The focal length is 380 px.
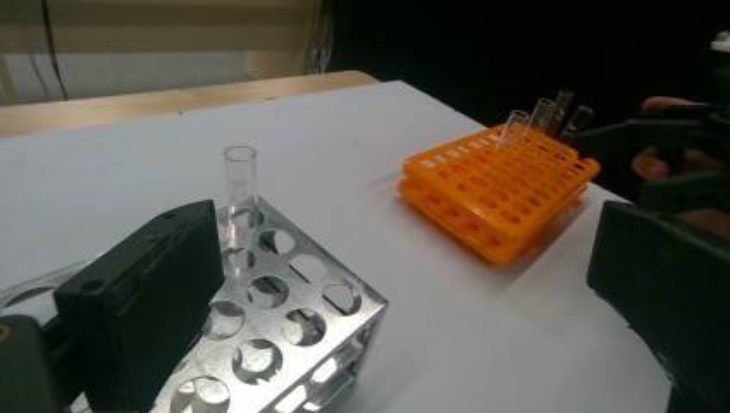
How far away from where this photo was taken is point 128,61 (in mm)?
1789

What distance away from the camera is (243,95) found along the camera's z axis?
1.744 ft

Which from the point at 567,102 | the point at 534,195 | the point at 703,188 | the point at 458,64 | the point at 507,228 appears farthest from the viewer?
the point at 458,64

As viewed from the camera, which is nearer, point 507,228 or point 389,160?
point 507,228

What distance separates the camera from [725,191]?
21.7cm

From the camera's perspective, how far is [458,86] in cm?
126.7

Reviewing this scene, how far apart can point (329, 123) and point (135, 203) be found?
0.835ft

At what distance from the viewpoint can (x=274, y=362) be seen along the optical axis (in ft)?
0.468

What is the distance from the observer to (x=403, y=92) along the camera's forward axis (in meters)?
0.635

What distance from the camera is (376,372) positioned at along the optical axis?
0.745ft

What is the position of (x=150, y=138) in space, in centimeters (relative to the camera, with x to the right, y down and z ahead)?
(-21.1, -6.7, 36.6)

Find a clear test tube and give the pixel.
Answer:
(240, 202)

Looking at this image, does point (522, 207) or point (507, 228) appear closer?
point (507, 228)

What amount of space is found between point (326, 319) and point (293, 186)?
0.213m

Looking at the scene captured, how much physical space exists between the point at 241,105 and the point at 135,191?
201 mm

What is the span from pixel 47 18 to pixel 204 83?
0.872 metres

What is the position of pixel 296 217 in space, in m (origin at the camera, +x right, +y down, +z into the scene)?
(-0.058, 0.010, 0.323)

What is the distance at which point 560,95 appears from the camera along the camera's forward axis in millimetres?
402
